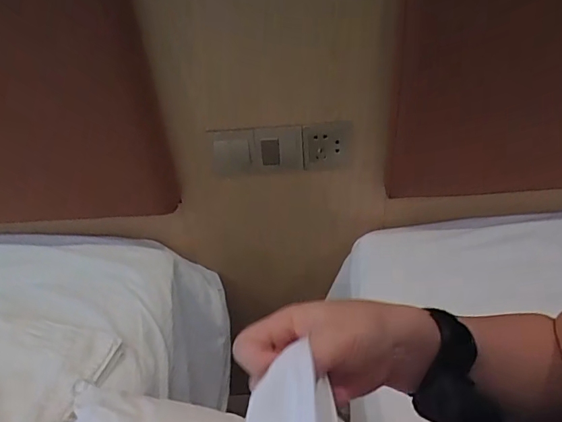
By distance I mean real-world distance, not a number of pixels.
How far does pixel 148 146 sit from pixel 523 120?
66.8cm

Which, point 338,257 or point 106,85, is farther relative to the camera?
point 338,257

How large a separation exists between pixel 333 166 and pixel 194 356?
451mm

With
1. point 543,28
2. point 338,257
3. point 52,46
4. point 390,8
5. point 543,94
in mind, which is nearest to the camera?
point 390,8

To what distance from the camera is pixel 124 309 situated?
2.545ft

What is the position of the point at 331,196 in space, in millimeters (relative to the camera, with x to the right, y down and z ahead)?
(99, -28, 871)

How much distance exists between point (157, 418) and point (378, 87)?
48.9 centimetres

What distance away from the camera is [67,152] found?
931 mm

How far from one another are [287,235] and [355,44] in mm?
511

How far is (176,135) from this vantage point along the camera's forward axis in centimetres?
81.7

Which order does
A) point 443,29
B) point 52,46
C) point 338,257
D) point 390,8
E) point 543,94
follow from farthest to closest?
point 338,257 → point 52,46 → point 543,94 → point 443,29 → point 390,8

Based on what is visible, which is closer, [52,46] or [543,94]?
[543,94]

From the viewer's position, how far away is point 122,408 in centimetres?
45.0

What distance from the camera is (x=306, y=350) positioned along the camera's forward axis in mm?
282

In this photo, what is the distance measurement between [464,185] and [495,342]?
1.612 ft

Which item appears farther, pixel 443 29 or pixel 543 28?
pixel 543 28

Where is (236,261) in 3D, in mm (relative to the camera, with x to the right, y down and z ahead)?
(-98, 111, 981)

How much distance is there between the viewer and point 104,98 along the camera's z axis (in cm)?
81.7

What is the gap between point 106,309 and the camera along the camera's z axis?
2.530 feet

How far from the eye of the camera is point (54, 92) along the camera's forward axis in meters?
0.832

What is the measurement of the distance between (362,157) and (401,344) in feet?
1.661

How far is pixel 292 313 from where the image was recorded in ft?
1.043

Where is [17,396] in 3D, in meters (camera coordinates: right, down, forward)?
(-0.380, 0.266, 0.639)
